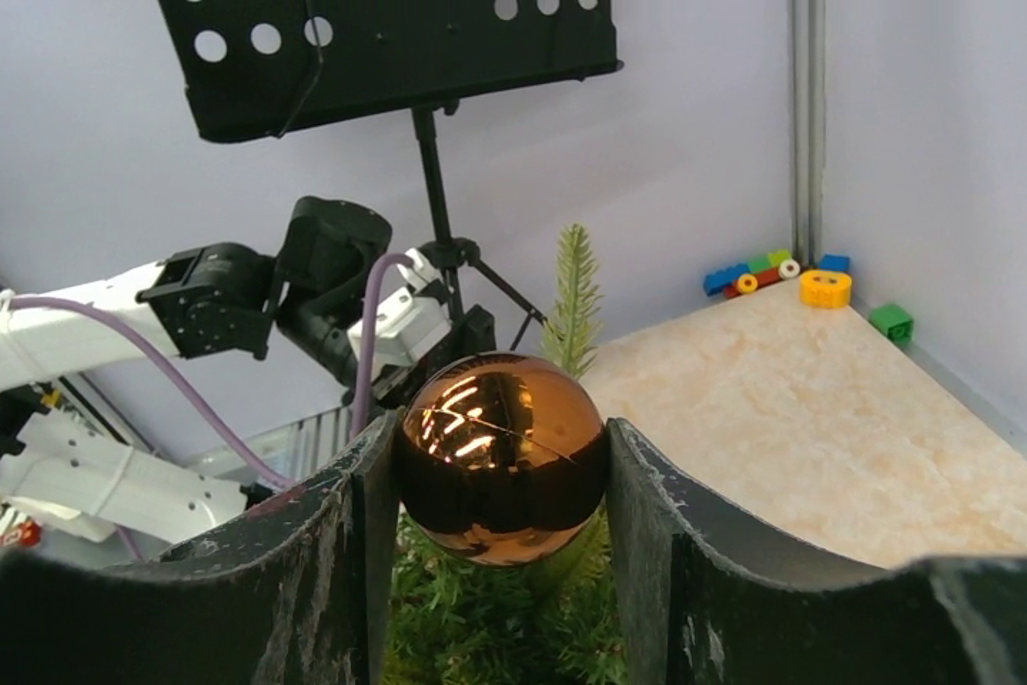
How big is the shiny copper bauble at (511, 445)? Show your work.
Physical span ≈ 4.3 cm
Opposite edges: (439, 542), (565, 374)
Span in pixels = √((565 - 439)² + (542 - 374)²) = 210 px
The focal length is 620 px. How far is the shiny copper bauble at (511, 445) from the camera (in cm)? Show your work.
Depth = focal length · physical span / span in pixels = 620 · 4.3 / 210 = 12.7 cm
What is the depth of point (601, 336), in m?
0.945
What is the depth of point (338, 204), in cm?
45.2
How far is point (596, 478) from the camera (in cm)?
12.6
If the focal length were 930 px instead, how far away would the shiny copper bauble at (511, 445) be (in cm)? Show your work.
Depth = focal length · physical span / span in pixels = 930 · 4.3 / 210 = 19.0 cm
